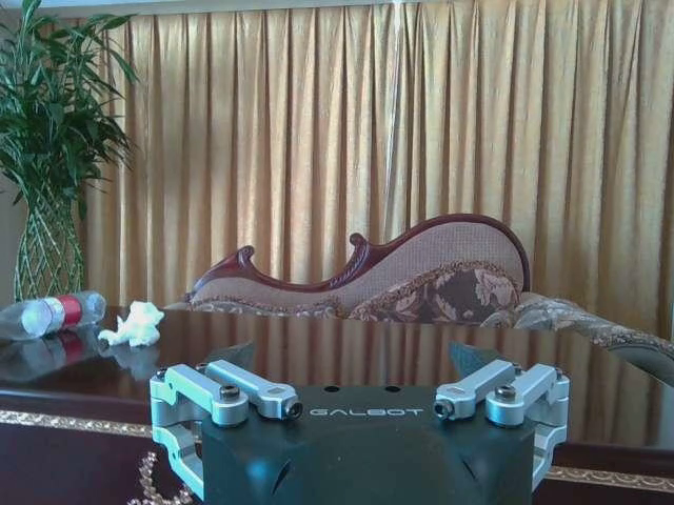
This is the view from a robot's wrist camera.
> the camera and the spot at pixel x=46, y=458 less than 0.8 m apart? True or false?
true
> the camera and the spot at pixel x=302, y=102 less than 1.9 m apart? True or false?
false
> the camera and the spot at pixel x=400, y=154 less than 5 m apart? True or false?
true
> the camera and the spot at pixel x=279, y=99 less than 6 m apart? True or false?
true
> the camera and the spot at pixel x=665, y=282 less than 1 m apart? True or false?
false
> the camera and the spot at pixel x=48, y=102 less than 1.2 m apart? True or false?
false
